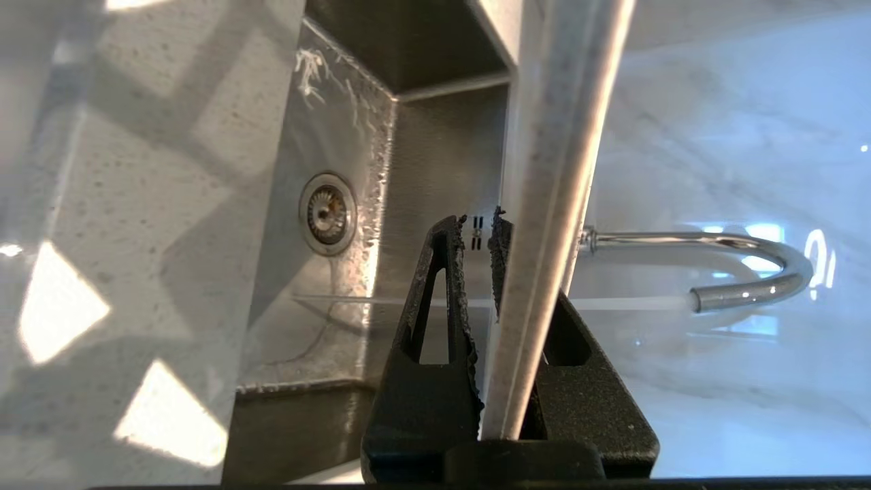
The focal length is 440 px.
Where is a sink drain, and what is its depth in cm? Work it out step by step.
Location: (328, 208)
Edges: (327, 173), (327, 254)
Span in the image = 254 - 173 = 81 px
True span ≈ 11.3 cm
Distance from the camera = focal length · true span / span in the image = 440 · 11.3 / 81 = 61.4 cm
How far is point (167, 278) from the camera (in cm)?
20.3
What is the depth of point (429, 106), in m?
0.720
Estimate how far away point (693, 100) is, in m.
0.642
